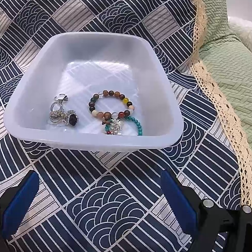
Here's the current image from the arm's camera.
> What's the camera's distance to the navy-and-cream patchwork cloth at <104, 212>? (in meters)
0.162 m
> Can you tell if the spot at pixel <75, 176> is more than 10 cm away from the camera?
Yes
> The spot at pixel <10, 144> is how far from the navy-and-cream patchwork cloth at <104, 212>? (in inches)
6.4 in
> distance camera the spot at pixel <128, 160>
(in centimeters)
21.0 cm
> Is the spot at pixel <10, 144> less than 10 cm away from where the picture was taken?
No
